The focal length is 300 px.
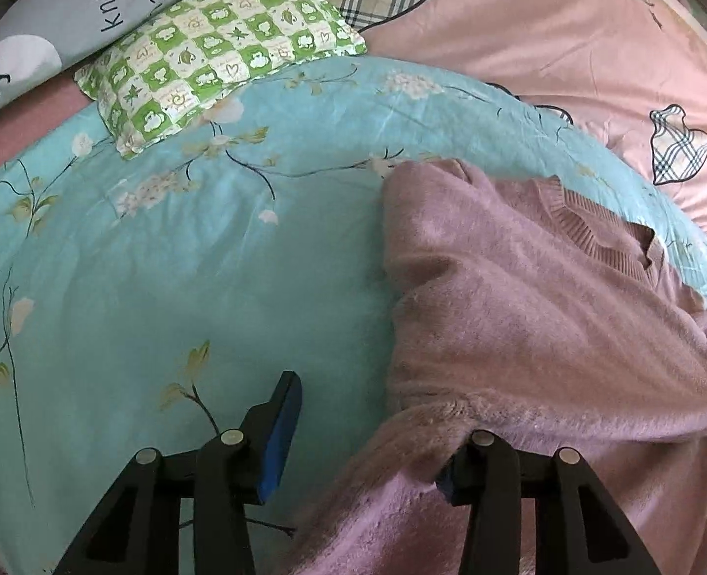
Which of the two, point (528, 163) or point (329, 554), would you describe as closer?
point (329, 554)

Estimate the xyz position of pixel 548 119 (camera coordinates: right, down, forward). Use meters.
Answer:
(0.278, -0.245, 0.319)

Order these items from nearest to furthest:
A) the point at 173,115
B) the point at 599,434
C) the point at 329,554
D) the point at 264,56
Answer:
the point at 329,554 → the point at 599,434 → the point at 173,115 → the point at 264,56

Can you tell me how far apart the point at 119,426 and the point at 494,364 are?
0.161 meters

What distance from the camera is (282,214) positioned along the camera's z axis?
18.3 cm

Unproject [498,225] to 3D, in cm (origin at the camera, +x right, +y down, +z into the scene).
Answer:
(8.6, -3.8, 16.3)

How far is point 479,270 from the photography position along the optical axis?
133 millimetres

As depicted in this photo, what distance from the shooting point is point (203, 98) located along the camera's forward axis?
0.255m

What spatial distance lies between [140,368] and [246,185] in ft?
0.464

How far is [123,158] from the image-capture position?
0.714 feet

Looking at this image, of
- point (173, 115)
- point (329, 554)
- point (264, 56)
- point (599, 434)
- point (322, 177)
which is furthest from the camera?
point (264, 56)

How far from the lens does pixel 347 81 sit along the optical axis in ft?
0.959

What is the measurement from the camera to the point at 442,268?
134 millimetres

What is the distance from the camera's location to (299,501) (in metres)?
0.093

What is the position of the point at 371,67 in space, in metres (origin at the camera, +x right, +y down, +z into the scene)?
(0.023, -0.284, 0.315)

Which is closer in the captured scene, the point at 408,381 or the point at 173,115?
the point at 408,381

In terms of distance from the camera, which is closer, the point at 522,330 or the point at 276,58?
the point at 522,330

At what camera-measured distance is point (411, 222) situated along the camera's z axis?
0.509ft

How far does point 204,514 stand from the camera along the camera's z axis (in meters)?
0.047

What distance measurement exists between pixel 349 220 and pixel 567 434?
0.165 metres

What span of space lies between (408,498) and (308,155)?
0.235m

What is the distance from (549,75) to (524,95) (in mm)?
58
